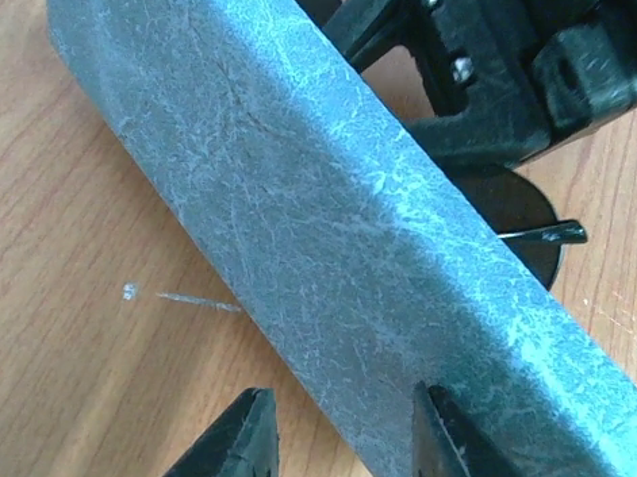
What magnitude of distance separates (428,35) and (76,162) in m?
0.107

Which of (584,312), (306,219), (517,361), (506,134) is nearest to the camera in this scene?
(517,361)

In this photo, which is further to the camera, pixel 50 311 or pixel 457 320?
pixel 50 311

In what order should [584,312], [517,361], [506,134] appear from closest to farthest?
[517,361]
[506,134]
[584,312]

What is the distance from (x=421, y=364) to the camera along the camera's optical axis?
0.309 ft

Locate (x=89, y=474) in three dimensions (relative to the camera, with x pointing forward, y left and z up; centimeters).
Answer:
(13.1, 5.6, -5.8)

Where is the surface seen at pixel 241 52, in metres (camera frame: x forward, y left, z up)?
(0.094, 0.014, 0.033)

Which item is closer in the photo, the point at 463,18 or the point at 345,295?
the point at 345,295

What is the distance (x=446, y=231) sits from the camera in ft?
0.279

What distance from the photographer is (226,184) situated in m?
0.115

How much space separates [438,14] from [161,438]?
127mm

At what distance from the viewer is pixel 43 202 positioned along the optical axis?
152 mm

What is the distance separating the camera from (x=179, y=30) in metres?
0.104

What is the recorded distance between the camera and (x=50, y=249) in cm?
14.7

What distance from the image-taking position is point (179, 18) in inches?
4.03

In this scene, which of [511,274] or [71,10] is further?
[71,10]

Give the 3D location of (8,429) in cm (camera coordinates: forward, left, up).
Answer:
(13.0, 7.5, -4.6)

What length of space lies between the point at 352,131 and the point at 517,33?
61 mm

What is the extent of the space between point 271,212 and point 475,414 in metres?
0.053

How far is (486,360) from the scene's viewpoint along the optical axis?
0.271 feet

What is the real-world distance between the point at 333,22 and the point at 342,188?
2.71 inches

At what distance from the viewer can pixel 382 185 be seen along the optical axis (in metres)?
0.086

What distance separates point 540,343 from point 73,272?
0.398 feet
